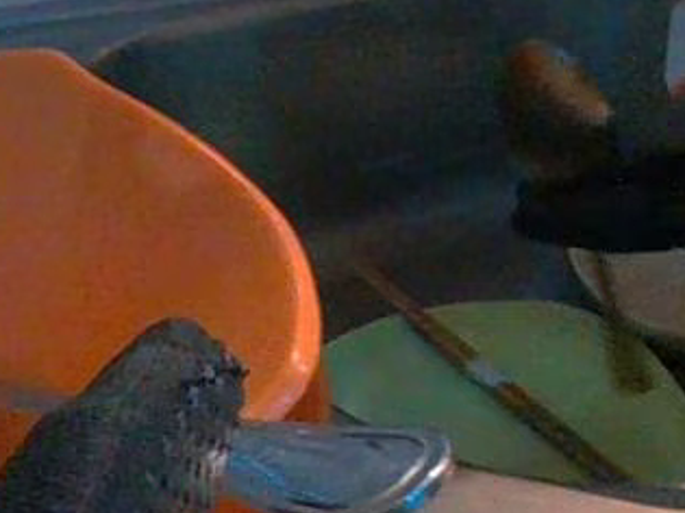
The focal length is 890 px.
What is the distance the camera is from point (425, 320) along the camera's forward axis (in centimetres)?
50.7

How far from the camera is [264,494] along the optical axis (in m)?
0.123

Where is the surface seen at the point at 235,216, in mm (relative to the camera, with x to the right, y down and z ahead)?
(-24, -9, 210)

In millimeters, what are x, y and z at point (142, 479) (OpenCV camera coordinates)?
(-17, 19, 74)

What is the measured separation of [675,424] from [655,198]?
0.203m

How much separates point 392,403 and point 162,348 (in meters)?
0.373

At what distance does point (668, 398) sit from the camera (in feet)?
1.537

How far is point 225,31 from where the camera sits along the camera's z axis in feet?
1.516

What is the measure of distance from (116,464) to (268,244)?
128 millimetres

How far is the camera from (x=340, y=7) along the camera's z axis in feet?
1.644

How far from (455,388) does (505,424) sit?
0.035 meters

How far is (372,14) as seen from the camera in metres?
0.516

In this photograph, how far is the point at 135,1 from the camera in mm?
464

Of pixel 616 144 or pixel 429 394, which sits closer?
pixel 616 144

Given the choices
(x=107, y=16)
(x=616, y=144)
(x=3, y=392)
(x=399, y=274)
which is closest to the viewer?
(x=3, y=392)

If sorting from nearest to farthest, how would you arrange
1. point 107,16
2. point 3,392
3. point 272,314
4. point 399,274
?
1. point 272,314
2. point 3,392
3. point 107,16
4. point 399,274

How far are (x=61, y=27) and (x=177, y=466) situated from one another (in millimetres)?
390

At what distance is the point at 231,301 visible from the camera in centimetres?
19.9

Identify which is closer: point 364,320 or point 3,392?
point 3,392

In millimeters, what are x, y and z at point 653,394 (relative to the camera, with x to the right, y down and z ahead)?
(172, 78, 471)

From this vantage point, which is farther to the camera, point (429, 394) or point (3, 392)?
point (429, 394)

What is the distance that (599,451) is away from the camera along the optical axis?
0.438 metres

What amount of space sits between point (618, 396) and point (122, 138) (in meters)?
0.331
